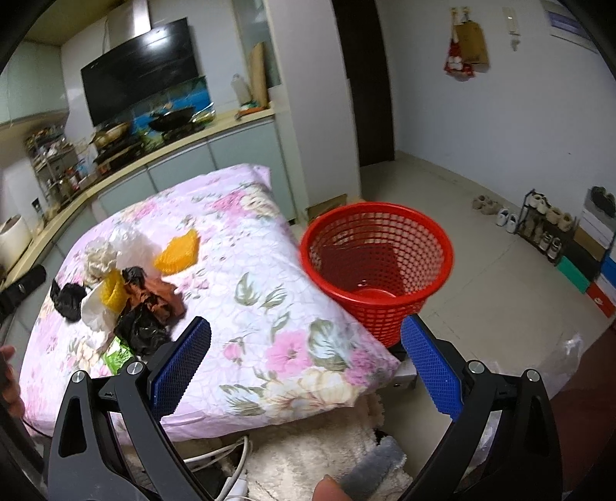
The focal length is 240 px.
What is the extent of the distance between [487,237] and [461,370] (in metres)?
1.523

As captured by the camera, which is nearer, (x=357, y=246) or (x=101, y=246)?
(x=101, y=246)

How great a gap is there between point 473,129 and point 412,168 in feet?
2.633

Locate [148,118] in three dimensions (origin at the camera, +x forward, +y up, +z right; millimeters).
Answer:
(1206, 967, -1128)

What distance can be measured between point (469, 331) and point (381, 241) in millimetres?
750

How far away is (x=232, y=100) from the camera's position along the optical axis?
140.1 cm

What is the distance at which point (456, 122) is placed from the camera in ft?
4.591

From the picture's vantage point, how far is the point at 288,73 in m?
0.796

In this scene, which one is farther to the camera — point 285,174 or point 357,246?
point 285,174

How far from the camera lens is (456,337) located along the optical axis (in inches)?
30.59

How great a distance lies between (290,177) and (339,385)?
128.3 cm

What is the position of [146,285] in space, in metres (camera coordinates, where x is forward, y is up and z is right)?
(0.216, -0.035, -0.175)

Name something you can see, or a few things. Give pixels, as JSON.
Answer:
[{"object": "orange foam net", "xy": [179, 253]}, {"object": "red mesh basket", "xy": [377, 262]}]

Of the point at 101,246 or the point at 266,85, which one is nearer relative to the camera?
the point at 101,246

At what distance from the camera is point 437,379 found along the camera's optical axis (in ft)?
0.228

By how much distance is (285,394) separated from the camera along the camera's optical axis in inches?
6.20

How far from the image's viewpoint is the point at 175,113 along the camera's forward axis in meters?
1.022

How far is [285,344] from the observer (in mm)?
191
